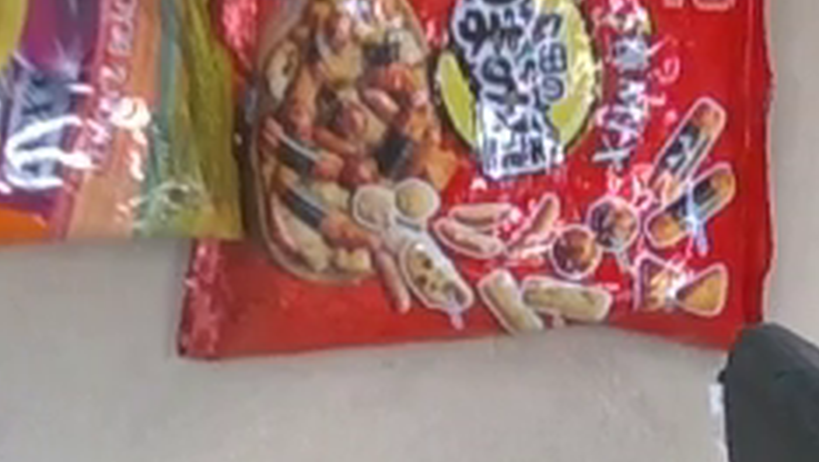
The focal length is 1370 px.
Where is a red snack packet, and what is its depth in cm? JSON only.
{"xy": [505, 127], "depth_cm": 31.3}
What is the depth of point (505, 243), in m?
0.315
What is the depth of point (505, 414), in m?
0.337
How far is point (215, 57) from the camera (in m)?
0.323
